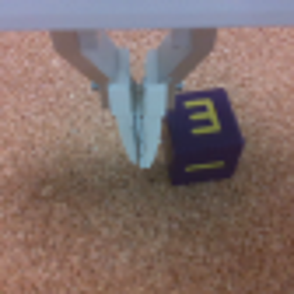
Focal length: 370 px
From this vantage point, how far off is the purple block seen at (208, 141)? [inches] 6.8
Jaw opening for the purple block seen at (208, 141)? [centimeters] 3.3
